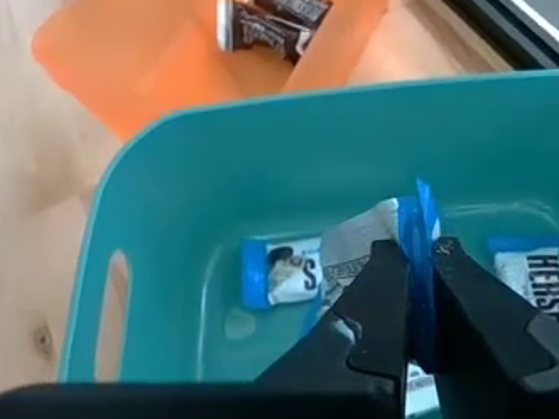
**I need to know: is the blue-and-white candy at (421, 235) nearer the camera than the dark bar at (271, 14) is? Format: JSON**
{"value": true}

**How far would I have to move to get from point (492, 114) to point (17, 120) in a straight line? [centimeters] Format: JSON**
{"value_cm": 26.6}

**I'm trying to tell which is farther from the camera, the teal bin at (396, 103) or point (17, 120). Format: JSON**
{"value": "point (17, 120)"}

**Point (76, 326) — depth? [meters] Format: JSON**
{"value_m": 0.182}

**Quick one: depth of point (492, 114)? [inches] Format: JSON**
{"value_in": 8.2}

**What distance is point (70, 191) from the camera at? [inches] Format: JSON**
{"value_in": 12.1}

